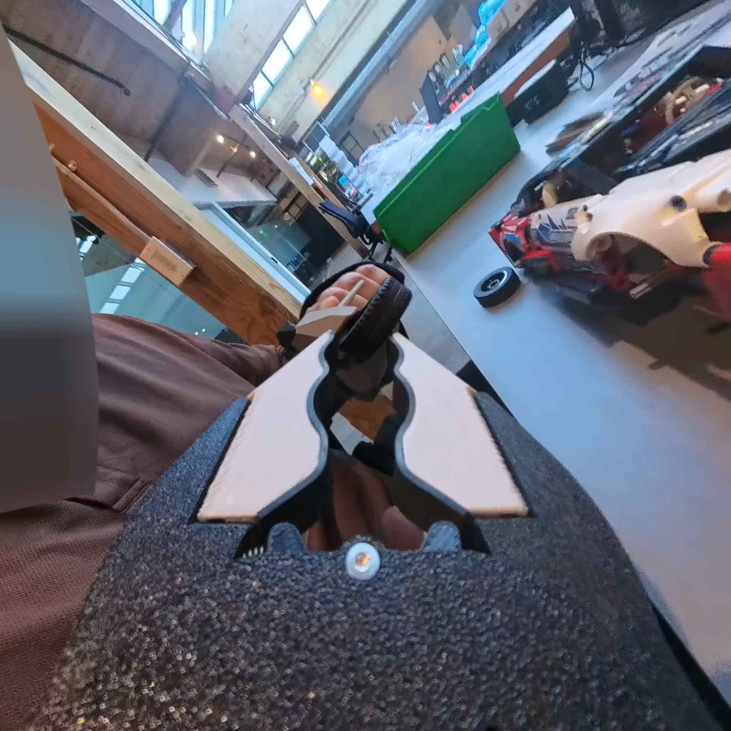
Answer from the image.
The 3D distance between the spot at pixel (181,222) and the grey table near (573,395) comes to 99.0 centimetres.
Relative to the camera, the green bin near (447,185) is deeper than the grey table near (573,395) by 39.6 centimetres.
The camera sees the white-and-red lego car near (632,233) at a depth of 11.6 centimetres.
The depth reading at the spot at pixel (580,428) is 17.0 centimetres.
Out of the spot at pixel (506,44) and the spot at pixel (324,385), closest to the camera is the spot at pixel (324,385).
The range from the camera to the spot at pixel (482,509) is 6.4 centimetres.
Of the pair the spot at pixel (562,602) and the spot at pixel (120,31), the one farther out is the spot at pixel (120,31).
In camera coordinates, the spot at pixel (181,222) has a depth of 83.4 centimetres.
